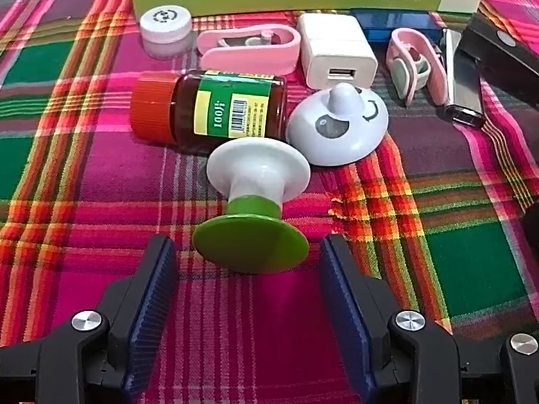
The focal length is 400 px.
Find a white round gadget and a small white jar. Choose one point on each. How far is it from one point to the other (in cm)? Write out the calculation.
White round gadget: pixel (337, 125), depth ≈ 14.0 cm
Small white jar: pixel (167, 25), depth ≈ 18.8 cm
Gap in the image plane ≈ 8.9 cm
Depth gap = 18.8 - 14.0 = 4.8 cm
Total distance = sqrt(gap in the image plane^2 + depth gap^2) = sqrt(8.9^2 + 4.8^2) = 10.1 cm
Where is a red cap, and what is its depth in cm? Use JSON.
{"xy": [153, 108], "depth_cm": 13.9}
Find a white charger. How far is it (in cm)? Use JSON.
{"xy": [337, 58], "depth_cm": 17.1}
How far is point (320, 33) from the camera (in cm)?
18.1
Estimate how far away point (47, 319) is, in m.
0.107
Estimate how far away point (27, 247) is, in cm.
12.4
